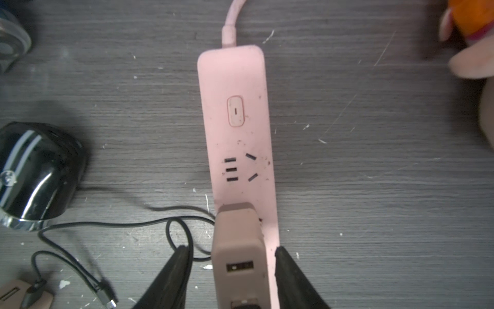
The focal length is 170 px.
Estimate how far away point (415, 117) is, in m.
0.141
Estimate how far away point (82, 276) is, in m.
0.159
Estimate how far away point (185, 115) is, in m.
0.143
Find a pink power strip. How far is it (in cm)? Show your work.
Pixel: (230, 69)
Edges: (211, 182), (274, 176)
Size in the image = √((274 - 211)² + (182 - 176)²) = 63 px
Real size ≈ 4.2 cm
Depth = focal length · real size / size in the image = 170 · 4.2 / 63 = 11.3 cm
